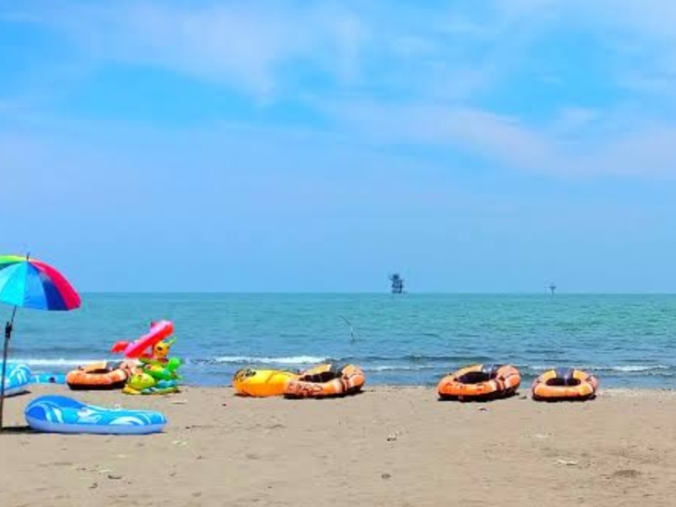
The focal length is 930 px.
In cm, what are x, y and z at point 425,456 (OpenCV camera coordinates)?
(92, 213, 978)

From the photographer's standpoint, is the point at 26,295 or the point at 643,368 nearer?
the point at 26,295

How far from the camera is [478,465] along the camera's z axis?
917cm

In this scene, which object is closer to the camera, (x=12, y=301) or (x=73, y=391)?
(x=12, y=301)

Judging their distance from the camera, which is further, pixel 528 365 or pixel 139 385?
pixel 528 365

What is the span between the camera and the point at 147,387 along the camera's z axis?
55.5ft

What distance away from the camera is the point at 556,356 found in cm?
3421

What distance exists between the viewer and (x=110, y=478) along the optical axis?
8089mm

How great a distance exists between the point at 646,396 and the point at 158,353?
952cm

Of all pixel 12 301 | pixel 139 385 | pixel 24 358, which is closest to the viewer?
pixel 12 301

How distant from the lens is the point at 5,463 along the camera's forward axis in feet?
28.5

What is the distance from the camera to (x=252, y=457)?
9.58 metres

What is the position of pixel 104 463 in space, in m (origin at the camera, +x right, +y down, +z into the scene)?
(-2.21, 1.99, 8.81)

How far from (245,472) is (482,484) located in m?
2.18

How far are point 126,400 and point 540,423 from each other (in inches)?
285

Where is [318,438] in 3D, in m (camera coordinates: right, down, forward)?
(-0.24, 2.23, 11.21)

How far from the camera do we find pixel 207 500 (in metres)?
7.30

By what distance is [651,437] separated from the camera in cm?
1125

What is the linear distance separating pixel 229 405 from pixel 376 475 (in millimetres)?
7284

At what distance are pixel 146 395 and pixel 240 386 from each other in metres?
1.72

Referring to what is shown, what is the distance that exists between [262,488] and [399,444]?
10.4 ft

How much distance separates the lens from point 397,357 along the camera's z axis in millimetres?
33380

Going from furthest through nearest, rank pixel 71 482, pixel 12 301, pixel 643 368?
pixel 643 368, pixel 12 301, pixel 71 482
